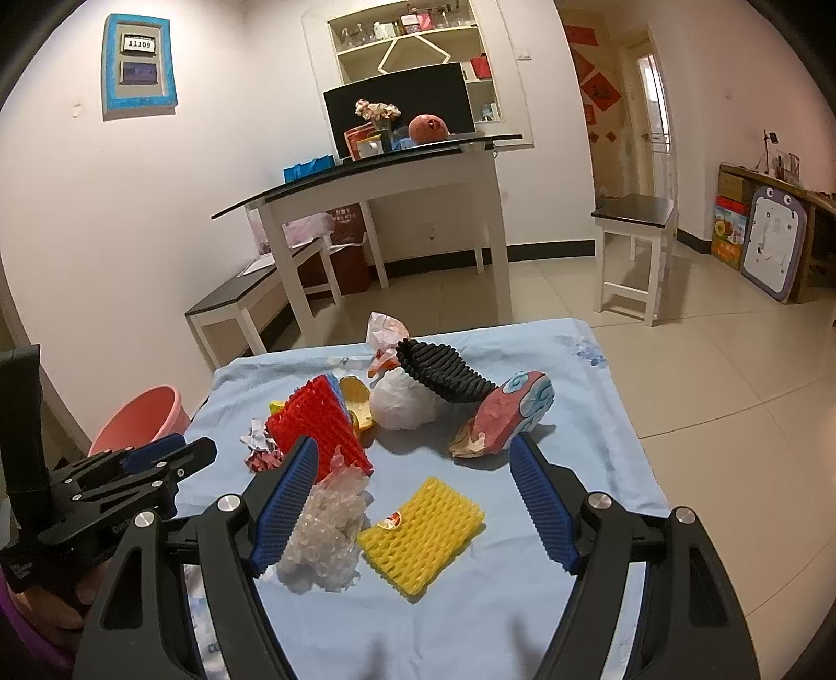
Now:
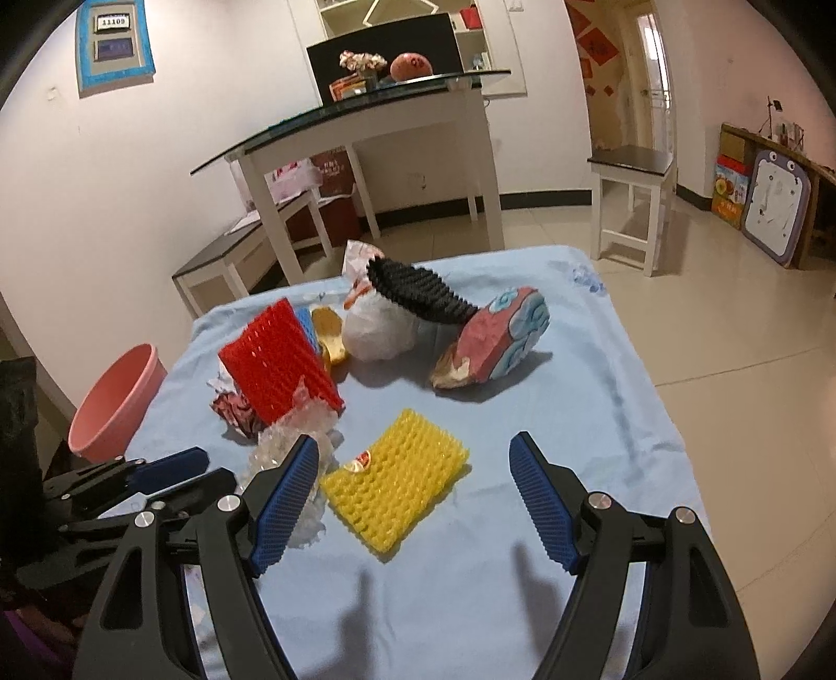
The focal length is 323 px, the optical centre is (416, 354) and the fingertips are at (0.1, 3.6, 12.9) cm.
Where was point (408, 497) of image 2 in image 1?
[434, 550]
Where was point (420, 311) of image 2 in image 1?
[444, 393]
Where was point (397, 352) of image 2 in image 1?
[420, 424]
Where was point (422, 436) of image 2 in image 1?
[445, 500]
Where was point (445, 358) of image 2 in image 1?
[464, 432]
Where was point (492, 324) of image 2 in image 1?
[506, 403]
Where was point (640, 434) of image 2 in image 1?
[630, 495]
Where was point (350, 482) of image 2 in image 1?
[384, 537]
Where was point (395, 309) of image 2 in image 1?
[420, 388]
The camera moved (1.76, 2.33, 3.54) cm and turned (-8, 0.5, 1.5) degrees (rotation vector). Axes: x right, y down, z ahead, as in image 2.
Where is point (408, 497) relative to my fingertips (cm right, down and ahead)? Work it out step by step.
Match in image 1: (434, 550)
Lens distortion: too large to triangulate
Depth by eye ≈ 16.2 cm
Right of the camera ≈ -0.4 cm
Down from the camera ≈ 7.8 cm
Offset = (right, down, depth) - fingertips = (-0.4, 7.8, 16.2) - (0.1, 3.6, 12.9) = (-0.5, 4.2, 3.3) cm
Between the fingers? no
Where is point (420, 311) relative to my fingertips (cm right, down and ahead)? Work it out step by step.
Match in image 1: (444, 393)
Lens distortion: small
Without the rotation = (444, 393) rotated by (8, -0.5, -1.5) degrees = (441, 347)
Parallax in y = 347 - 311 = 36 px
Pixels from centre = 347 - 354 = -7 px
Depth = (focal length × move down - pixels from centre × move ahead) / parallax = (323 × 2.33 - (-7) × 3.54) / 36 = (752.59 - (-24.78)) / 36 = 777.37 / 36 = 21.6 cm
Right of the camera = (x - centre x) × depth / focal length = (420 - 416) × 21.6 / 323 = 0.3 cm
Down from the camera = (y - centre y) × depth / focal length = (311 - 354) × 21.6 / 323 = -2.9 cm
Offset = (right, down, depth) - fingertips = (0.3, -2.9, 21.6) - (0.1, 3.6, 12.9) = (0.2, -6.5, 8.7) cm
Between the fingers? no
